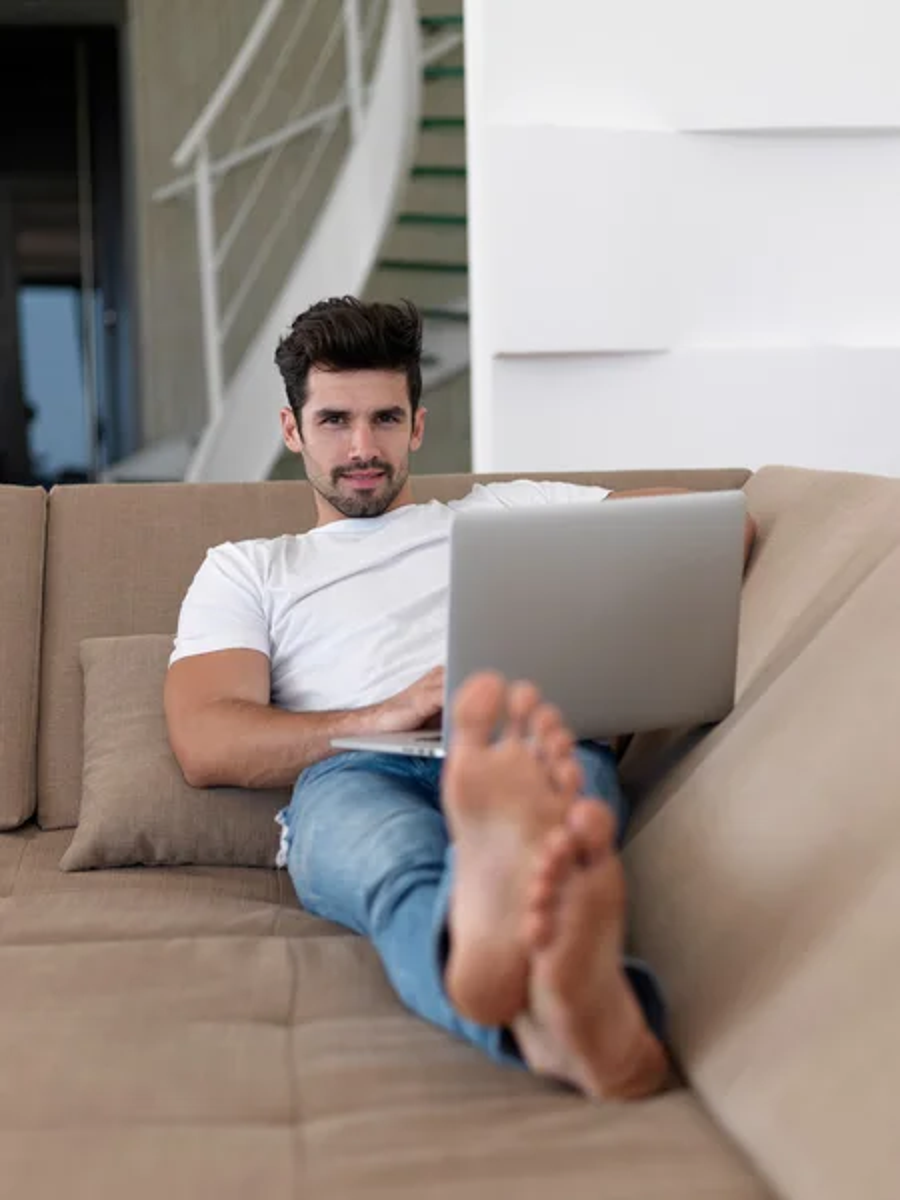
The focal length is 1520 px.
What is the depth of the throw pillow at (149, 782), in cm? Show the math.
Endpoints: (167, 635), (167, 866)
Real size ≈ 27.5 cm
Size in pixels = 866 - 635 = 231 px
Depth = focal length * real size / size in pixels = 1520 * 27.5 / 231 = 181.0 cm
